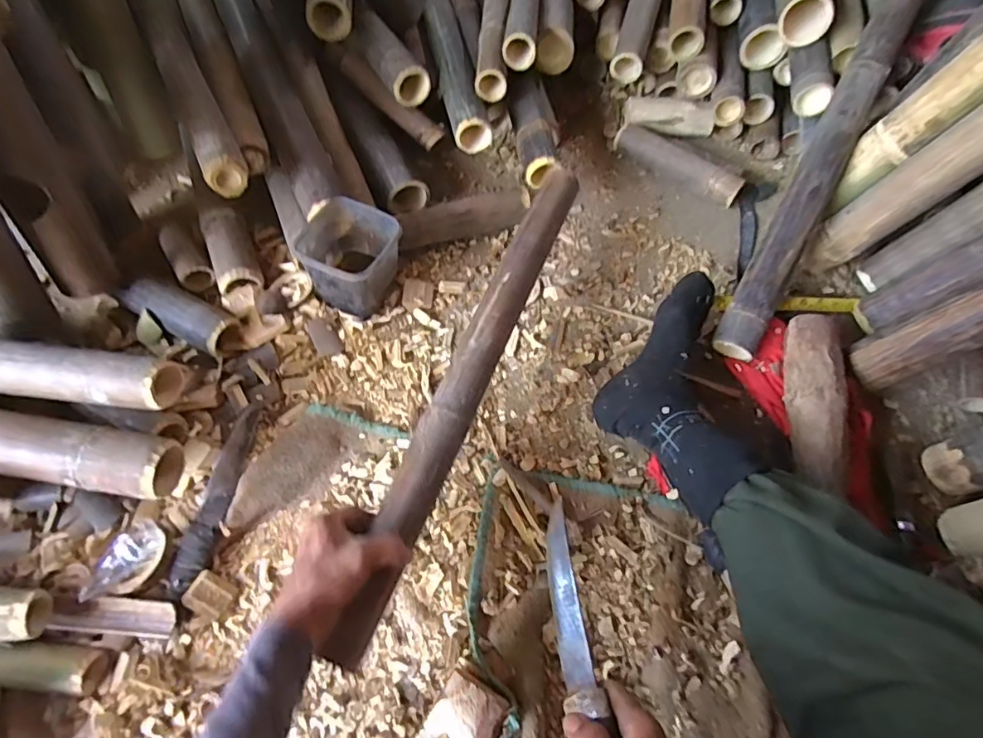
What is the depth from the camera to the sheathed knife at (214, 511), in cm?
64.1
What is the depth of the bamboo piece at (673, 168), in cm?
92.1
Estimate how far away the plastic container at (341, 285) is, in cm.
75.5
